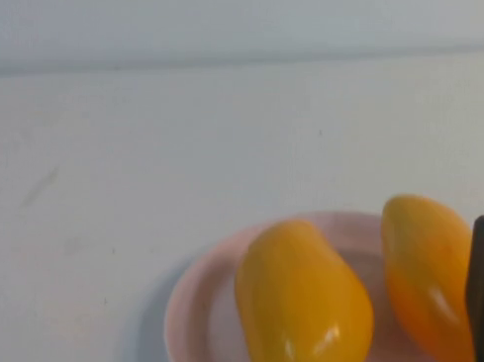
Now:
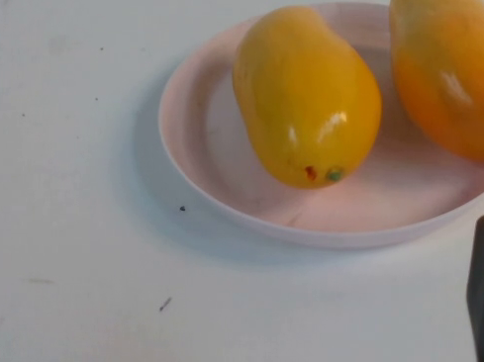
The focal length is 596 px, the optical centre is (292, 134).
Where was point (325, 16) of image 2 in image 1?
[322, 223]
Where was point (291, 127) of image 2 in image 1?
[288, 341]
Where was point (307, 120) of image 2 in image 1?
[303, 336]
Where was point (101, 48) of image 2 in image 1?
[114, 249]
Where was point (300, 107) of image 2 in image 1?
[297, 323]
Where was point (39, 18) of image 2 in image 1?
[59, 217]
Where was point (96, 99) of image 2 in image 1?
[104, 300]
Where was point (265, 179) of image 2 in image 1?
out of view
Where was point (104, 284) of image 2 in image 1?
out of view
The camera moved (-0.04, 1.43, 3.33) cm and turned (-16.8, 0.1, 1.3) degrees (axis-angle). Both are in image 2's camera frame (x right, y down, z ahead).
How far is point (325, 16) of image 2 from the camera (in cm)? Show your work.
In image 1: (322, 223)
Lens distortion: small
With the camera's turn undone = (322, 223) rotated by (16.8, -0.1, -1.3) degrees = (321, 46)
Shift in y = 46 - 16 = 30 px
Pixels from centre = 46 - 134 = -88 px
Depth = (focal length * move down - pixels from centre * move ahead) / shift = (596 * 1.43 - (-88) * 3.33) / 30 = (852.28 - (-293.04)) / 30 = 1145.32 / 30 = 38.2 cm
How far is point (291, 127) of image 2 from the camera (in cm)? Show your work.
In image 1: (288, 341)
Lens distortion: small
With the camera's turn undone = (288, 341) rotated by (16.8, -0.1, -1.3) degrees = (290, 159)
Shift in y = 159 - 127 = 32 px
Pixels from centre = 159 - 134 = 25 px
Depth = (focal length * move down - pixels from centre * move ahead) / shift = (596 * 1.43 - 25 * 3.33) / 32 = (852.28 - 83.25) / 32 = 769.03 / 32 = 24.0 cm
